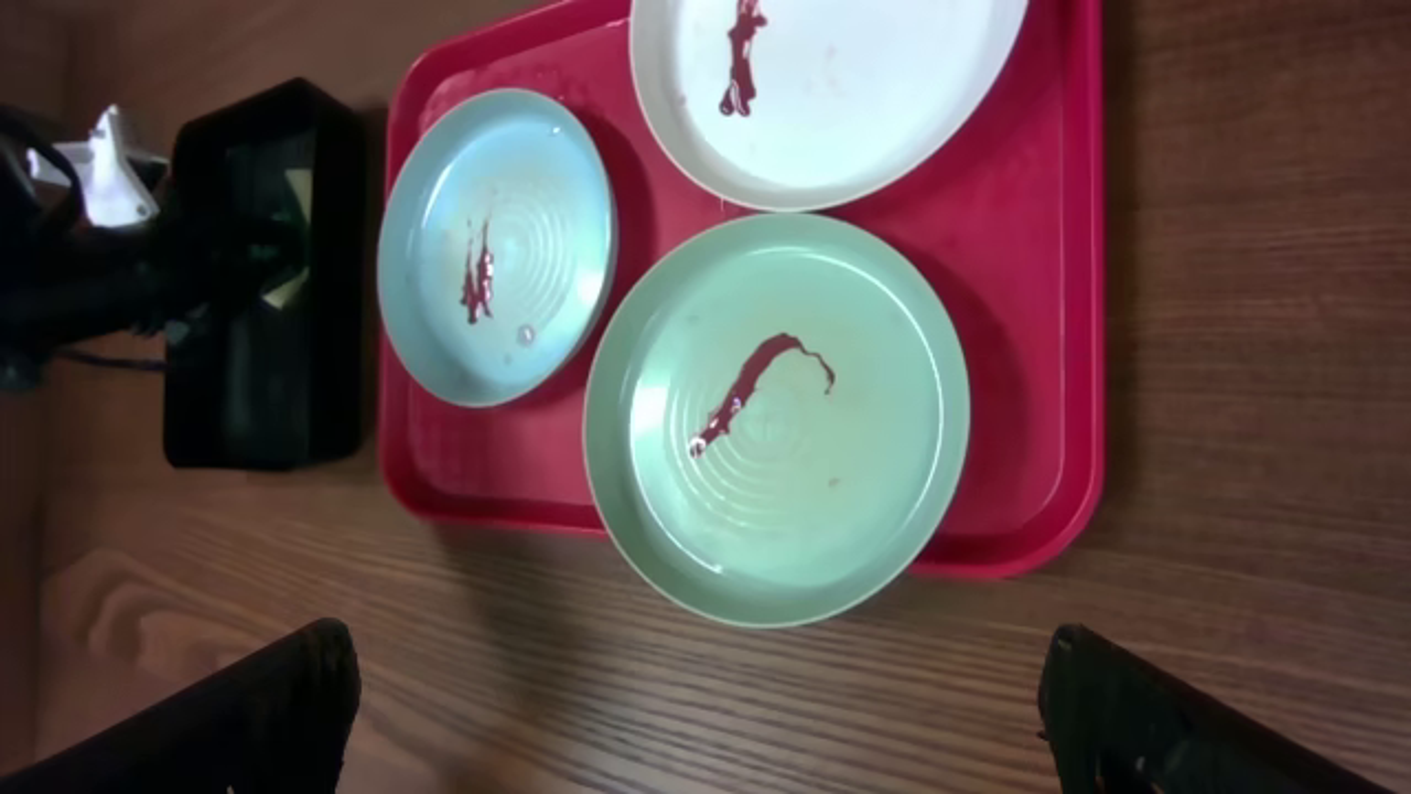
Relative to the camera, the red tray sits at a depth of 0.290 m.
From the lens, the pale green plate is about 0.333 m away.
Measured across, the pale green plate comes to 0.181 m.
